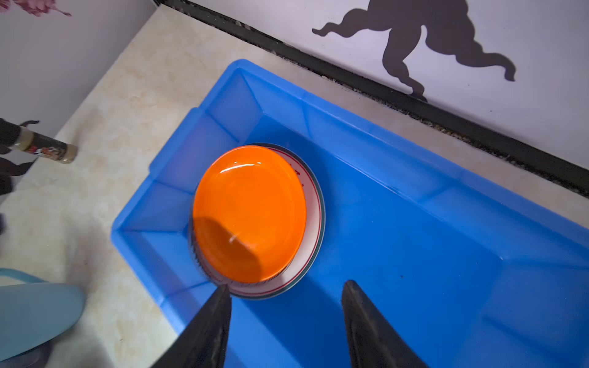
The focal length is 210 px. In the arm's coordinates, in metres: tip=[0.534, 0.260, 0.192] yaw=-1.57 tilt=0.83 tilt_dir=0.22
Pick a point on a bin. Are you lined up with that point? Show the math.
Bin: at (414, 254)
Spot straight below the gripper: (317, 266)
Error right in the image ≈ 0.110 m
Error up in the image ≈ 0.013 m
Image right, in the arm's axes = (cos(yaw), sin(yaw)) = (cos(-1.57), sin(-1.57)) = (0.001, -1.000)
Image up, in the arm's axes = (-sin(yaw), cos(yaw)) = (1.000, 0.001)
Move = error right × image right + error up × image up = 0.110 × (0.001, -1.000) + 0.013 × (1.000, 0.001) = (0.013, -0.110) m
Goal = tip + move = (0.534, 0.260) + (0.013, -0.110) = (0.547, 0.150) m
Length of the move = √(0.013² + (-0.110)²) = 0.111 m
Lined up (within 0.02 m)? 0.111 ≥ 0.02, so no
